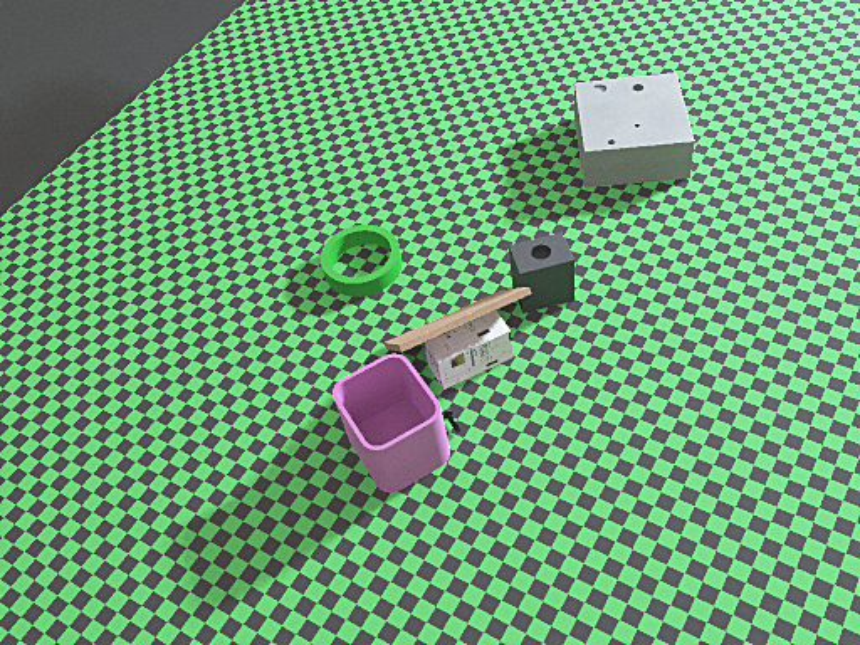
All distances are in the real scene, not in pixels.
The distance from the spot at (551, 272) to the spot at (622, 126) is 24.9cm.
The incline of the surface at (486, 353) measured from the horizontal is 90 degrees.
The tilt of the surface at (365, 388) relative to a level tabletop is 90 degrees.
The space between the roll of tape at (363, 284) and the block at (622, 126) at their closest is 24.6cm.
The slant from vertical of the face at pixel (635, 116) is 90 degrees.
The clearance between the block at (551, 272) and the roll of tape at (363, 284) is 13.7cm.
